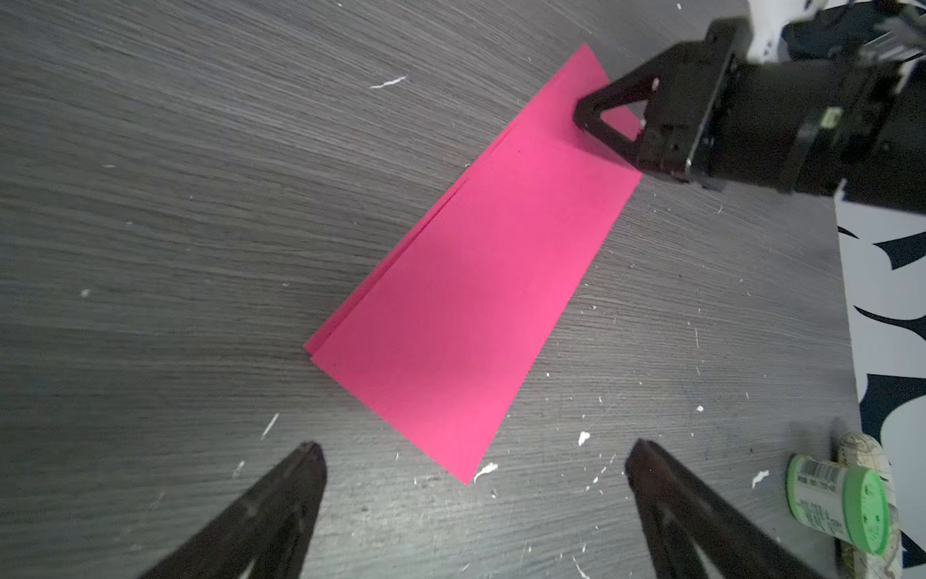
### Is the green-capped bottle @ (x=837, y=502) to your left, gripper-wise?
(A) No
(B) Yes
A

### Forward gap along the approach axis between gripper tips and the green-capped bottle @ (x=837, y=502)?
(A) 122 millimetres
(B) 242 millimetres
A

